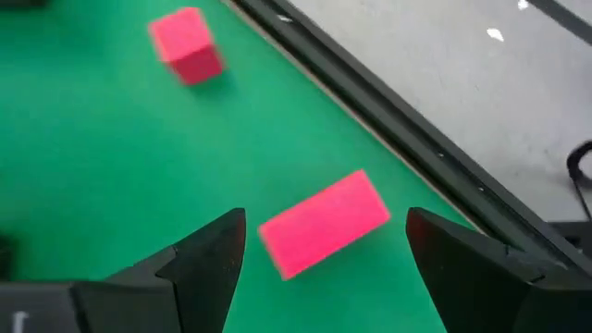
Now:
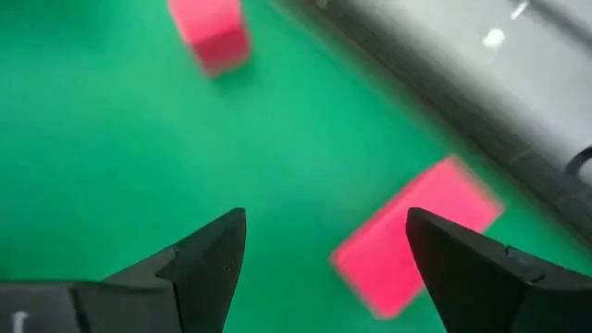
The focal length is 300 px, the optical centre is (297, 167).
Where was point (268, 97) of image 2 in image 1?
[236, 105]
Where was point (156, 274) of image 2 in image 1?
on the gripper
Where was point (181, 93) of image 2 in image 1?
[165, 102]
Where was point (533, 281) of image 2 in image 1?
on the gripper
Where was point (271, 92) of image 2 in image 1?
[238, 101]
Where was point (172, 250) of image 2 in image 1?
on the gripper
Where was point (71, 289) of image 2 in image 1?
on the gripper
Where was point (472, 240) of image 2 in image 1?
on the gripper
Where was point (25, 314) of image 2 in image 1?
on the gripper
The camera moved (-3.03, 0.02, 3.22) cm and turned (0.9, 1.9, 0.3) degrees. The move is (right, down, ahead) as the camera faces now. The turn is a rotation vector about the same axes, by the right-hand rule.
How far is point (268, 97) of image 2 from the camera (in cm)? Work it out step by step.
In image 1: (236, 105)
Lens distortion: small
Corrected for the turn = (236, 105) rotated by (-0.9, -1.9, -0.3) degrees = (225, 110)
Parallax in x = 225 − 268 = -43 px
Pixels from centre = 225 − 297 = -72 px
Depth = (focal length × move right − pixels from centre × move ahead) / parallax = (300 × (-3.03) − (-72) × 3.22) / (-43) = (-909 − (-231.84)) / (-43) = -677.16 / (-43) = 15.7 cm
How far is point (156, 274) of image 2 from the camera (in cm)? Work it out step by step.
In image 1: it moves with the camera, so can't triangulate
Depth ≈ 5.9 cm
